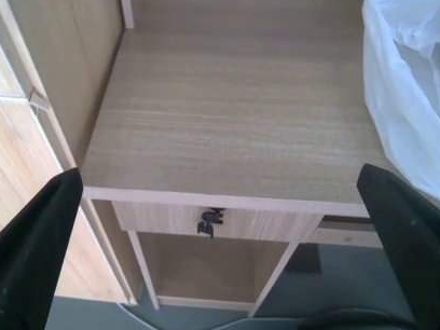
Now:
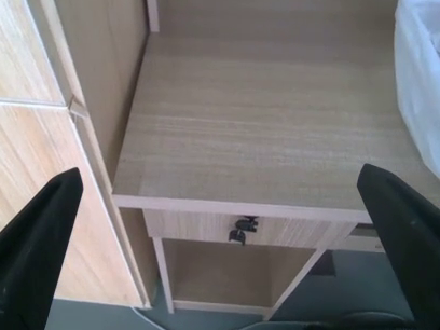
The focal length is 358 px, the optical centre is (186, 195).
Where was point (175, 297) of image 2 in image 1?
[158, 292]
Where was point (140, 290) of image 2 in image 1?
[123, 285]
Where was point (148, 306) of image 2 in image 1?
[133, 302]
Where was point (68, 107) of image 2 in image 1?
[28, 99]
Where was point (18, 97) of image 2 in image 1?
out of view
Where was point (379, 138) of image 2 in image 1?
[345, 132]
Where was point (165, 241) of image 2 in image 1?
[140, 234]
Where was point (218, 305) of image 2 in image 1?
[202, 301]
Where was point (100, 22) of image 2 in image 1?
[64, 16]
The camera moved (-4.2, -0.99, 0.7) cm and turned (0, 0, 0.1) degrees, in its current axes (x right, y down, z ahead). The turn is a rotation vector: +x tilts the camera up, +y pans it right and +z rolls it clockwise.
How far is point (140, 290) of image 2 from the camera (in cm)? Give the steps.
In image 1: (123, 285)
Lens distortion: small
Without the rotation = (123, 285) rotated by (0, 0, -0.1) degrees = (123, 285)
Shift in x = 123 - 140 = -17 px
Pixels from centre = 123 - 186 = -63 px
Depth = (focal length × move right - pixels from centre × move ahead) / shift = (358 × (-4.2) - (-63) × 0.7) / (-17) = (-1503.6 - (-44.1)) / (-17) = -1459.5 / (-17) = 85.9 cm
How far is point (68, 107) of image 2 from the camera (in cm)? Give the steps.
In image 1: (28, 99)
Lens distortion: small
Without the rotation = (28, 99) rotated by (0, 0, -0.1) degrees = (28, 99)
Shift in x = 28 - 68 = -40 px
Pixels from centre = 28 - 186 = -158 px
Depth = (focal length × move right - pixels from centre × move ahead) / shift = (358 × (-4.2) - (-158) × 0.7) / (-40) = (-1503.6 - (-110.6)) / (-40) = -1393 / (-40) = 34.8 cm
